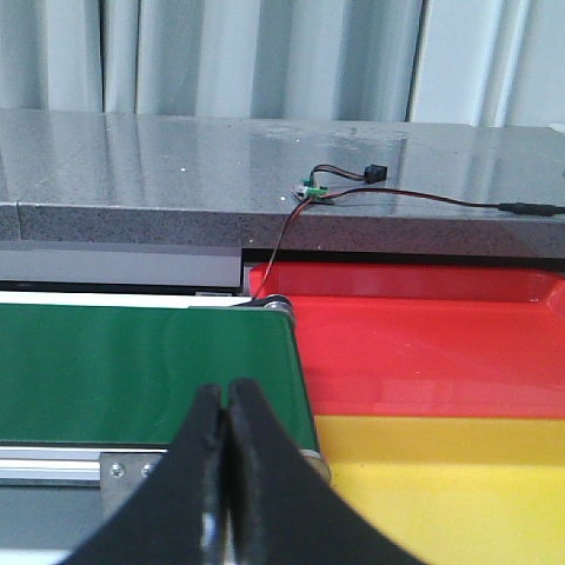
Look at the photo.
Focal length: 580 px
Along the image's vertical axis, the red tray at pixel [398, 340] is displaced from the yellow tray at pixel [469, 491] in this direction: up.
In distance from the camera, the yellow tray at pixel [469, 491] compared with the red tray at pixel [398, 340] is closer.
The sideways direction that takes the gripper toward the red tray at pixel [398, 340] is right.
